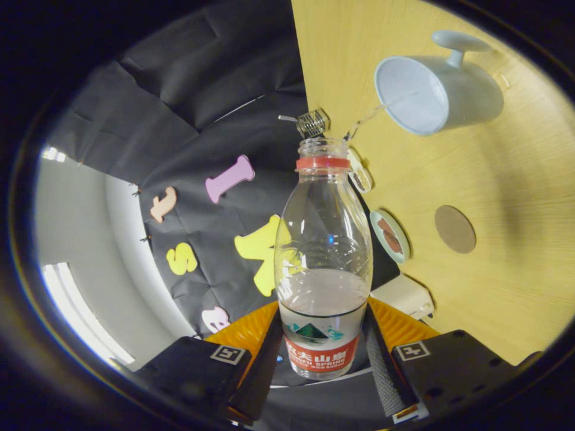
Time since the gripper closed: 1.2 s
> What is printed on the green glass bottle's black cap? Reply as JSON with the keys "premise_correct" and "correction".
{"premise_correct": false, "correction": "The bottle is clear, not green, and there is no black cap on it."}
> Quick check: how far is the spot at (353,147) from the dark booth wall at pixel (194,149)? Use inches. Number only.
37.1
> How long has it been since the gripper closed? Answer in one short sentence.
It has been 1.2 s since the gripper closed.
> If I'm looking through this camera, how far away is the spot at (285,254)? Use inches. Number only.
4.1
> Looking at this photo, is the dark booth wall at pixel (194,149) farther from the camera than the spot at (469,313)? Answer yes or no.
Yes.
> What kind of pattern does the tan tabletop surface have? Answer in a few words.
A light wood grain
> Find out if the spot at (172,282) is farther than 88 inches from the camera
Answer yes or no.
No.
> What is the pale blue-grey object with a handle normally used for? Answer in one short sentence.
It is a mug, normally used for holding drinks.
